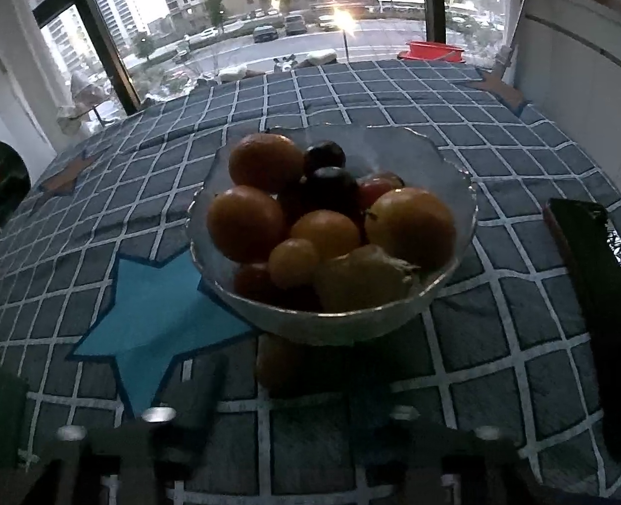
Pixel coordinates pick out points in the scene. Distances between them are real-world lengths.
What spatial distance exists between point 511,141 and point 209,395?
0.306 meters

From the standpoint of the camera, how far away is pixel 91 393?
0.122m

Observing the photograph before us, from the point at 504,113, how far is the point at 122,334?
0.398 m

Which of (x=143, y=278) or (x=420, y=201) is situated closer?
(x=420, y=201)

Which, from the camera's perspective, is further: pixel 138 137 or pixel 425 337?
pixel 138 137

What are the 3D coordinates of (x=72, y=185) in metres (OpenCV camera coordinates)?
(-0.294, -0.093, 0.291)

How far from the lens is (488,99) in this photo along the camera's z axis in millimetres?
283

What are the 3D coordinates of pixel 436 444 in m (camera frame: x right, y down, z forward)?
(0.036, 0.050, 0.065)

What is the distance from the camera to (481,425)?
0.096 metres

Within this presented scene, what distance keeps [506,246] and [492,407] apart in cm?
9.4

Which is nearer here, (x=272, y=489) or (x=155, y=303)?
(x=272, y=489)

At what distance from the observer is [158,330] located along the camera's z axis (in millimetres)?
145

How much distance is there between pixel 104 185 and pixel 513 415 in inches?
14.93

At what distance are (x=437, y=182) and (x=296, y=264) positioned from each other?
3.19 inches

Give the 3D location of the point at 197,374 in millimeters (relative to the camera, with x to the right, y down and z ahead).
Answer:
(-53, 57, 128)

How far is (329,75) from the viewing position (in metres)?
0.357

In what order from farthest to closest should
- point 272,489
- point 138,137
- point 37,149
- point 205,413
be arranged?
point 37,149 → point 138,137 → point 205,413 → point 272,489

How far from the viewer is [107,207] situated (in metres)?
0.234

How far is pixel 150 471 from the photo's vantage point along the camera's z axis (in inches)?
2.07

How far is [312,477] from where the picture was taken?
94mm

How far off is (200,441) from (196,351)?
0.045 m

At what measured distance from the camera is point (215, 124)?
0.298 metres

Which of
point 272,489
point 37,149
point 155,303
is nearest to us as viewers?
point 272,489
